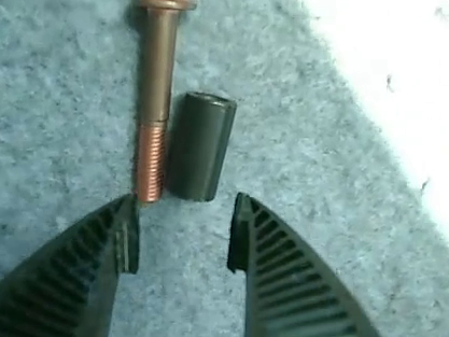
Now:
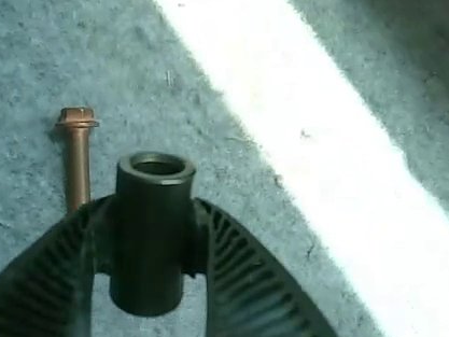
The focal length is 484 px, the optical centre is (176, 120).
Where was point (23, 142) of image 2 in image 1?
[16, 21]
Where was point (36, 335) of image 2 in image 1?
on the gripper
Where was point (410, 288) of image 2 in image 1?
out of view
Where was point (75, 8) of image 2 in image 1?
out of view
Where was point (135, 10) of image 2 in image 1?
out of view
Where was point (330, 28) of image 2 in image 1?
out of view
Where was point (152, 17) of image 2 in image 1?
out of view
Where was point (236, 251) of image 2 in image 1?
on the gripper
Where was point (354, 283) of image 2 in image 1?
out of view
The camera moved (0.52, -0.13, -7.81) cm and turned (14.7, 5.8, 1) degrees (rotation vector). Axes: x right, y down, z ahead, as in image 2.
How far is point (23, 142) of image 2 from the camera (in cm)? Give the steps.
In image 1: (16, 21)
Lens distortion: small
Corrected for the turn = (16, 21) rotated by (-14.7, -5.8, -1) degrees = (-38, 149)
Shift in x = -38 - 23 = -61 px
Pixels from centre = -38 - 176 = -214 px
Depth = (focal length * move right - pixels from centre * move ahead) / shift = (484 * 0.52 - (-214) * (-7.81)) / (-61) = (251.68 - 1671.34) / (-61) = -1419.66 / (-61) = 23.3 cm
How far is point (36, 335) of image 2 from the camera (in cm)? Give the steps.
In image 1: it moves with the camera, so can't triangulate
Depth by eye ~ 8.1 cm
